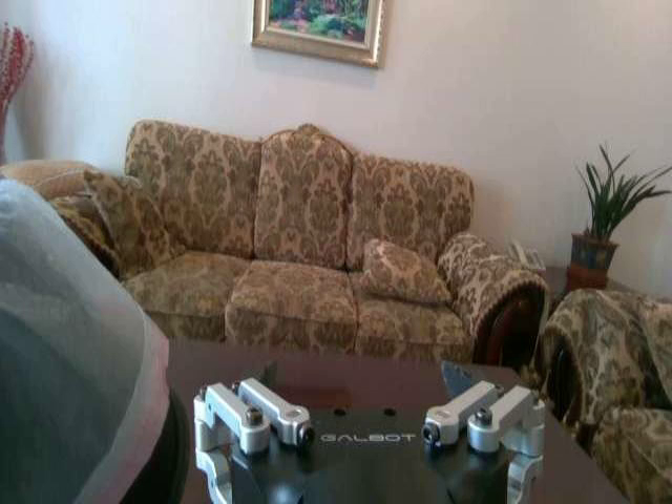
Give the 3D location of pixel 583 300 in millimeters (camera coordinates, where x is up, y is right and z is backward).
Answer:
(-126, 925, -1281)

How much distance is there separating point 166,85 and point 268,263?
1085mm

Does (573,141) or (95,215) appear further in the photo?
(573,141)

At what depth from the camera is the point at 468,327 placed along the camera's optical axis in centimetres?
151.0

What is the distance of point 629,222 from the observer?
2.433 meters

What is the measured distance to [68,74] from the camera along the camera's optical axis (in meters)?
2.061

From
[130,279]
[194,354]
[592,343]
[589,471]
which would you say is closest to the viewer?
[589,471]

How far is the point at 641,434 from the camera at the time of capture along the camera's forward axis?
1.055 metres

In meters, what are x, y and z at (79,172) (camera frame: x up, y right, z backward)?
(0.343, -1.416, -1.848)

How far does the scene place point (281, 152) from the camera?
1958mm

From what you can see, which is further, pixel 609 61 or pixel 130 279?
pixel 609 61

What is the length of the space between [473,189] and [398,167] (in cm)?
45.8

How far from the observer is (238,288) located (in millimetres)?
1535

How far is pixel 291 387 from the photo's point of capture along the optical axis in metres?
0.907

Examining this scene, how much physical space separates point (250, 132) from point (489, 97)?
5.145 feet

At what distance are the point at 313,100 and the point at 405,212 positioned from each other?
0.805 metres

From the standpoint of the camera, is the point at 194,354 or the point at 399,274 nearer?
the point at 194,354

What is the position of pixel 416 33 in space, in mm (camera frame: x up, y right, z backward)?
(1054, 487, -2138)

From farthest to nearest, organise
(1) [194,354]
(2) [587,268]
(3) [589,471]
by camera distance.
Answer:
(2) [587,268] > (1) [194,354] > (3) [589,471]

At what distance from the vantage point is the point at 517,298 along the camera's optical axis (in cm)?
148.0

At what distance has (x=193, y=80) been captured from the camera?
6.921 ft

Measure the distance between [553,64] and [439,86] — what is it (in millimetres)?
768

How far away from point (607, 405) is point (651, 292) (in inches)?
75.16
